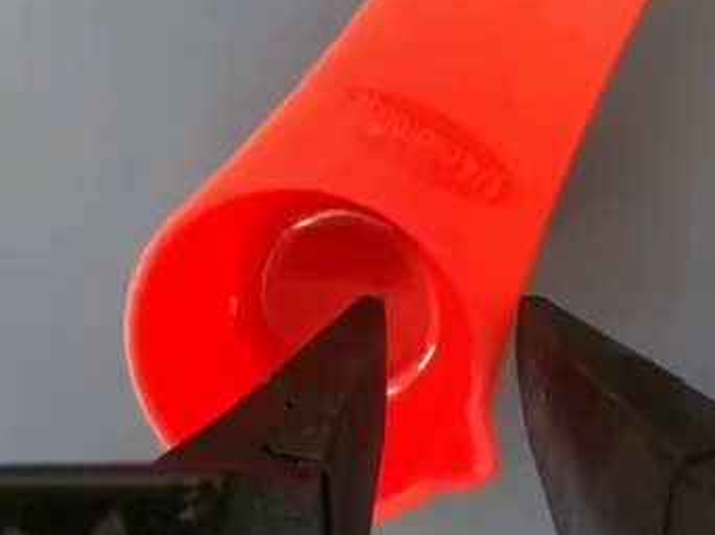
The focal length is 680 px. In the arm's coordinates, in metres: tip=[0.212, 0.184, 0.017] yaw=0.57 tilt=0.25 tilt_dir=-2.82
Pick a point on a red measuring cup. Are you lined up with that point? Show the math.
Red measuring cup: at (381, 197)
Where the gripper would land: (453, 325)
Offset right in the image ≈ -0.011 m
Offset up in the image ≈ 0.022 m
Image right, in the arm's axes = (cos(yaw), sin(yaw)) = (cos(0.57), sin(0.57)) = (0.842, 0.540)
Image up, in the arm's axes = (-sin(yaw), cos(yaw)) = (-0.540, 0.842)
Move = offset right × image right + offset up × image up = -0.011 × (0.842, 0.540) + 0.022 × (-0.540, 0.842) = (-0.021, 0.013) m
New position = tip + move = (0.212, 0.184) + (-0.021, 0.013) = (0.191, 0.197) m
Length of the move = √((-0.021)² + 0.013²) = 0.025 m
Lined up (within 0.02 m)? 0.025 ≥ 0.02, so no
